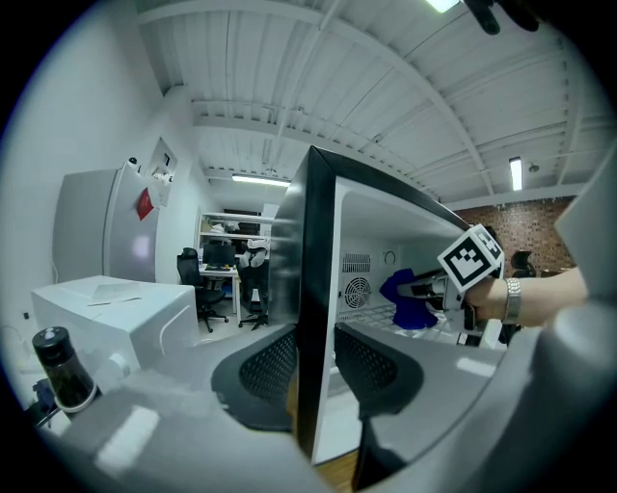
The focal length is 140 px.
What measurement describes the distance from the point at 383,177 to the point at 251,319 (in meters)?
2.39

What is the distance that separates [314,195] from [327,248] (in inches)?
1.51

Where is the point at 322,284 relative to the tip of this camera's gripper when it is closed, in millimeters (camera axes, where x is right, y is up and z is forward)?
(-2, 30, -12)

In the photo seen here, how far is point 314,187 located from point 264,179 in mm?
3016

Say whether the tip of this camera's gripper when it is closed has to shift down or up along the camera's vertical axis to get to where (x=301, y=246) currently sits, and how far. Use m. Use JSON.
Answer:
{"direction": "up", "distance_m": 0.056}

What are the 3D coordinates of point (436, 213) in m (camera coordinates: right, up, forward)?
(0.164, 0.050, 0.159)

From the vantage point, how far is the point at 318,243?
97mm

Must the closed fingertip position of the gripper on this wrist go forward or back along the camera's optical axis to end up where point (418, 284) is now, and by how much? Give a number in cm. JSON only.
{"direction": "forward", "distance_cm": 11.4}

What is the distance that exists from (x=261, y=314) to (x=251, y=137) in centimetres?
269.8

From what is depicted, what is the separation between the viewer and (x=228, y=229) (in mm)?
3163

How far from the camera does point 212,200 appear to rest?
335.8 cm

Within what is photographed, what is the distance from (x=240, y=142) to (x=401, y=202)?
2.91 meters

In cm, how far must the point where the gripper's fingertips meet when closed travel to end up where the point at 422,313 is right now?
25.2

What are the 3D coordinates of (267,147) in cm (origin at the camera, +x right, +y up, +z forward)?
(-82.3, 182.2, 219.5)

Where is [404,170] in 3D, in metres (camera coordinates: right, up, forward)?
(1.837, 1.625, 2.466)

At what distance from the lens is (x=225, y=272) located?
2377 mm

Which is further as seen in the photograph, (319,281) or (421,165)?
(421,165)

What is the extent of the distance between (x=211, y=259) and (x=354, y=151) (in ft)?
10.81

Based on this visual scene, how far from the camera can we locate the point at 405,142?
170.5 centimetres

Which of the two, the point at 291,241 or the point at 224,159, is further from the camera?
the point at 224,159

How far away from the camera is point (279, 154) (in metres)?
2.40

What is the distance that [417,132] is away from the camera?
1.45 meters

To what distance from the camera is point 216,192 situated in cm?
324.9

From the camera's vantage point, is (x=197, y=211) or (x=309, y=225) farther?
(x=197, y=211)

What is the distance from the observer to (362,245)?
1.210 ft

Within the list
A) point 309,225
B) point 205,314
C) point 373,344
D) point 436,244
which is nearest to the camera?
point 373,344

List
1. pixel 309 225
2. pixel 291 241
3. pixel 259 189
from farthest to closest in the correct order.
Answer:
pixel 259 189 → pixel 291 241 → pixel 309 225
